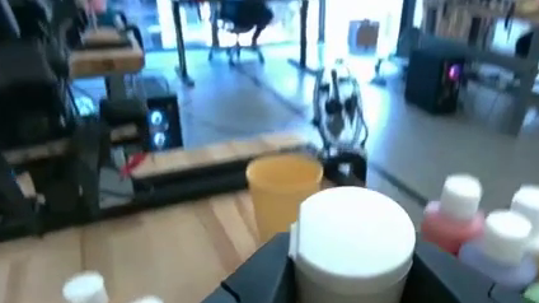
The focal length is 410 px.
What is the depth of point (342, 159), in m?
0.64
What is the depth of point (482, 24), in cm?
348.1
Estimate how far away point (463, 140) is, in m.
2.88
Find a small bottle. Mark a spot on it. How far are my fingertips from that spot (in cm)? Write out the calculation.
Where the fingertips would meet: pixel (352, 252), depth ≈ 10.9 cm
Small bottle: pixel (492, 255), depth ≈ 25.8 cm
Ahead = object depth − fingertip depth = 25.8 − 10.9 = 14.9 cm
Right of the fingertips ≈ 10.3 cm
Down from the fingertips ≈ 2.7 cm
Total distance = √(ahead² + right² + down²) = √(14.9² + 10.3² + 2.7²) = 18.3 cm
